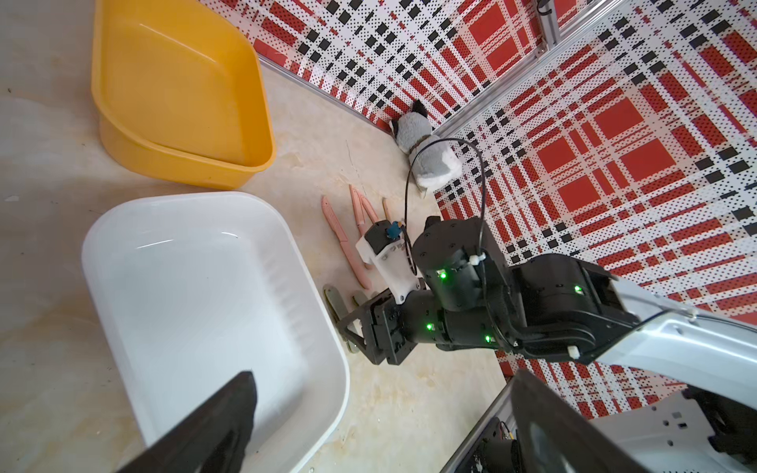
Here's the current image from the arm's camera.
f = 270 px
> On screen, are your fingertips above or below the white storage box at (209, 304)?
below
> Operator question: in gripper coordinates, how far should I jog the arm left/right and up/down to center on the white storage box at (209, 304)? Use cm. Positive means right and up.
(-18.0, -9.8)
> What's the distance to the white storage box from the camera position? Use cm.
27.5
